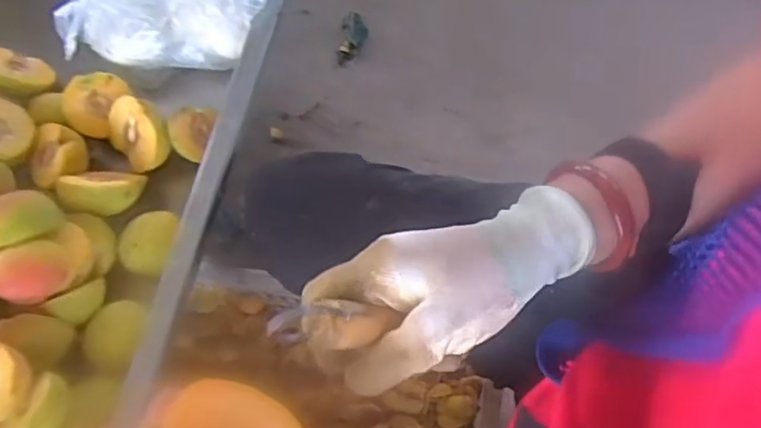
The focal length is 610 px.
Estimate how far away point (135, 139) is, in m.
0.543
